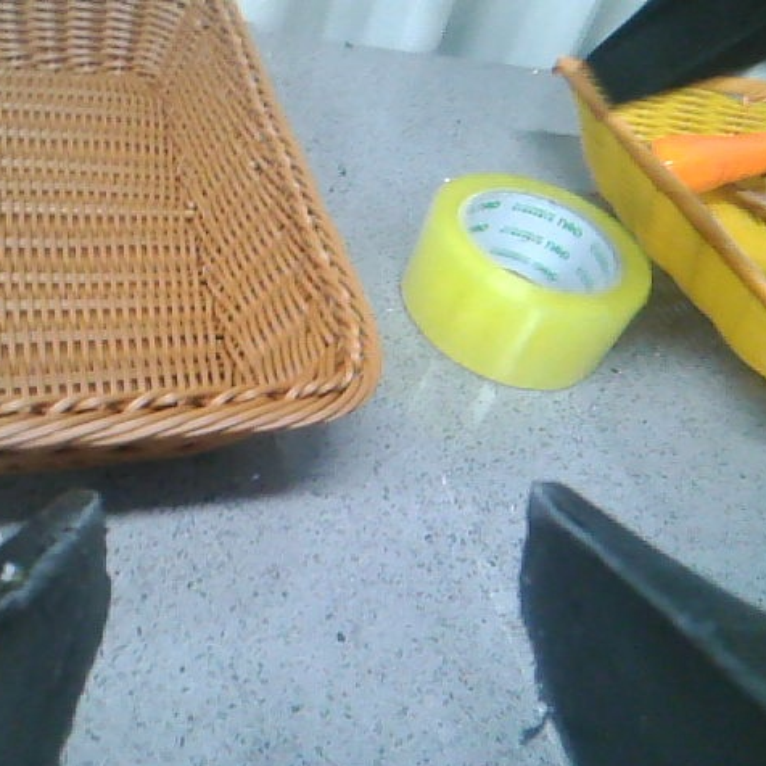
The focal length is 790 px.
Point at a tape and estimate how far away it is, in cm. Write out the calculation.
Location: (525, 282)
Edge pixels: (419, 241), (627, 324)
Apparent size = sqrt((627 - 419)^2 + (324 - 241)^2) = 224 px
True size ≈ 10.3 cm
Depth = focal length * true size / apparent size = 790 * 10.3 / 224 = 36.3 cm
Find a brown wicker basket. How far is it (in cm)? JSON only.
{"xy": [71, 253], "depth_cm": 34.8}
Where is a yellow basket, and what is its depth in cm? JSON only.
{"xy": [753, 272], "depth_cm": 37.3}
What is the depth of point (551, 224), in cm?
42.3
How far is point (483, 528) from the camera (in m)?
0.31
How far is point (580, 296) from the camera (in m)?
0.35
